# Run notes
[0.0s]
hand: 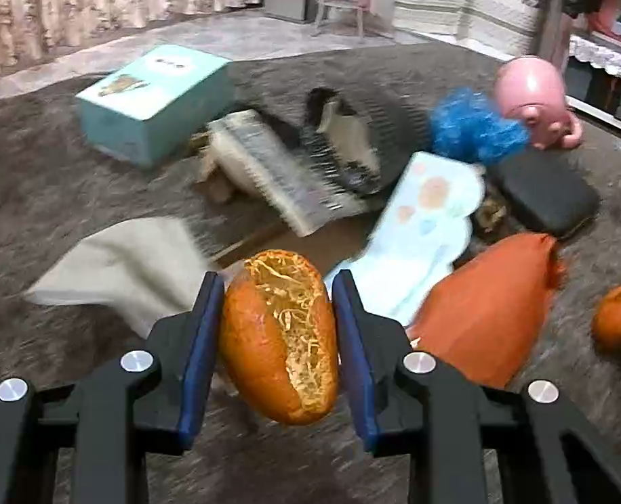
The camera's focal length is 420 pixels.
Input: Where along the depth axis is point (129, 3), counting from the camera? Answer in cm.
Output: 197.0
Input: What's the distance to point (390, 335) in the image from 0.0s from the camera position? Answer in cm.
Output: 9.3
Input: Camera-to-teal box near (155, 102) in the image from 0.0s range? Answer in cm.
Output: 26.0
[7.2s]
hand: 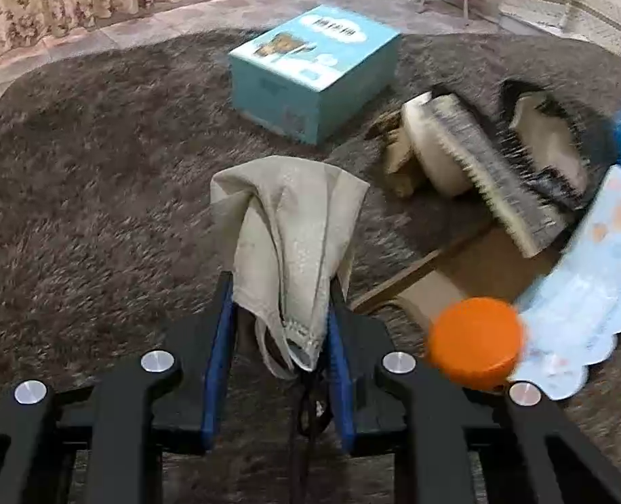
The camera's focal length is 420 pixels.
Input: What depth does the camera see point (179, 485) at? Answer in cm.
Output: 12.5
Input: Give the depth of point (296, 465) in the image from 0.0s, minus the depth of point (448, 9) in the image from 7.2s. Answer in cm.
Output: -201.5
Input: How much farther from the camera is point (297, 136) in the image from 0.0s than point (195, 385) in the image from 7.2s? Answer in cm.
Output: 18.0
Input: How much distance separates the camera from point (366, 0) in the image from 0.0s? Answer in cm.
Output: 229.1
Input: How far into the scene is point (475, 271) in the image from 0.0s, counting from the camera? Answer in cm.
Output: 20.4
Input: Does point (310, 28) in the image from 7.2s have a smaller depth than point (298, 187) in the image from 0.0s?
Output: nope
